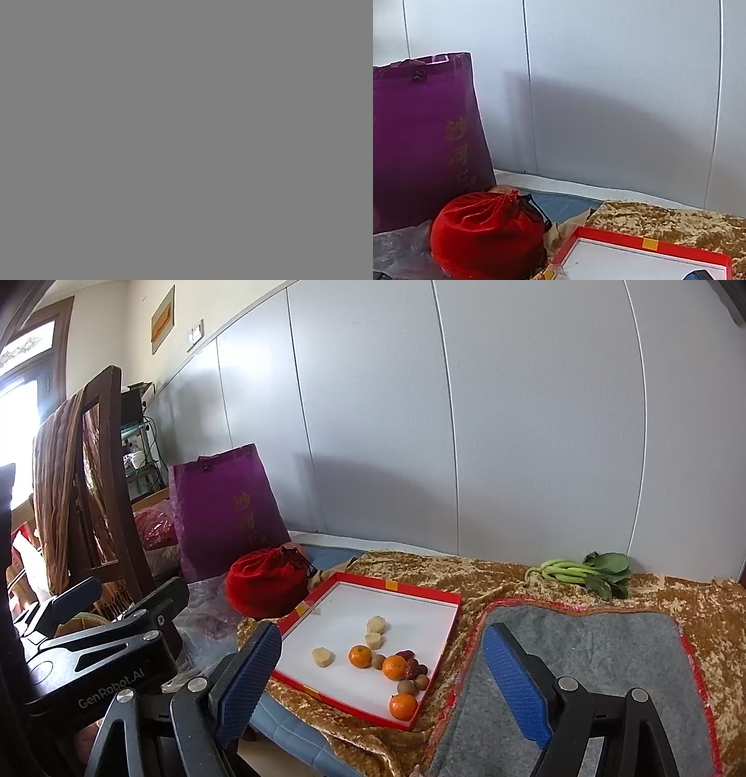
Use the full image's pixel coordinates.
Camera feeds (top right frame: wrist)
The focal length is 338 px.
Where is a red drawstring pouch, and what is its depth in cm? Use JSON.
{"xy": [489, 240], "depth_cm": 45.4}
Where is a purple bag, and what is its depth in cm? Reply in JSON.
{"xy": [415, 138], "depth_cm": 48.7}
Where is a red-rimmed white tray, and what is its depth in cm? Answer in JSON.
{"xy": [609, 240], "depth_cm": 54.1}
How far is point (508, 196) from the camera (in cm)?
51.2
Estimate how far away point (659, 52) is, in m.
0.552
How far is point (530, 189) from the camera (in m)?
0.737
